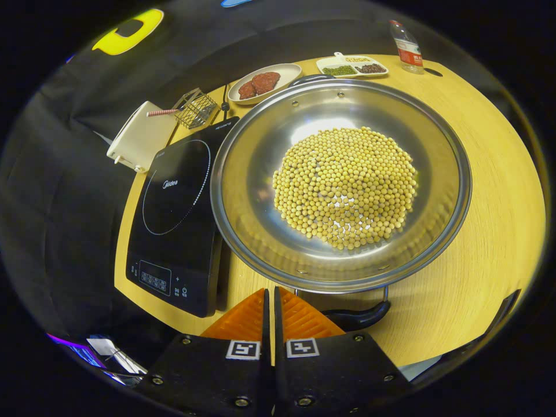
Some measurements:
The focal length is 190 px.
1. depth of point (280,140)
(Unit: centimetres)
24.7 cm
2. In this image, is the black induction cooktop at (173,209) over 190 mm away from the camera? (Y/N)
Y
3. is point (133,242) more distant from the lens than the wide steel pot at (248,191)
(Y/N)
Y
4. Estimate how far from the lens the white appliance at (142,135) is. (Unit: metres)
0.409 m
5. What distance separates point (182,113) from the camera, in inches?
15.6 in
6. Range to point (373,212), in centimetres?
17.7 cm
